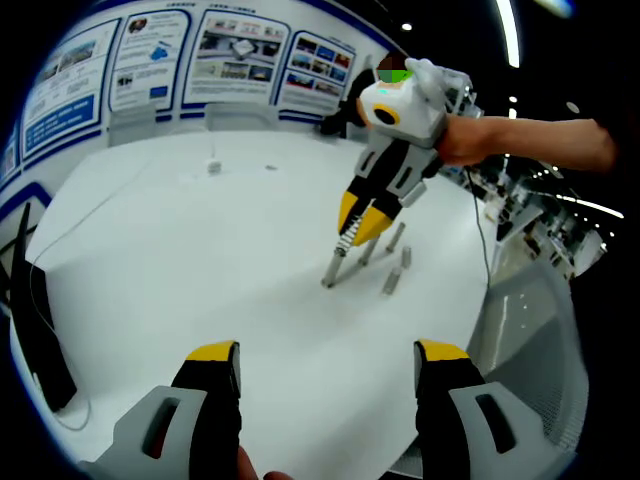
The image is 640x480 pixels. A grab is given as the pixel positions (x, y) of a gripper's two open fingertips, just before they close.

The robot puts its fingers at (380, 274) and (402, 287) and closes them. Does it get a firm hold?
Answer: Yes

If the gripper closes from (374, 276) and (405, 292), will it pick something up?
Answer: Yes

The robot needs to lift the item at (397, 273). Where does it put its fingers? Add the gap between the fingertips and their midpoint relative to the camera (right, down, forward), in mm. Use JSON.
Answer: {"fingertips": [[381, 274], [402, 287]], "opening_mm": 38, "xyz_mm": [103, 54, 304]}

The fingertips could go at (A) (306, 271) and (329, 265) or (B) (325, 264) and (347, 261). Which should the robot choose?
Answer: B

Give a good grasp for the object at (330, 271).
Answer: [[325, 247], [347, 279]]

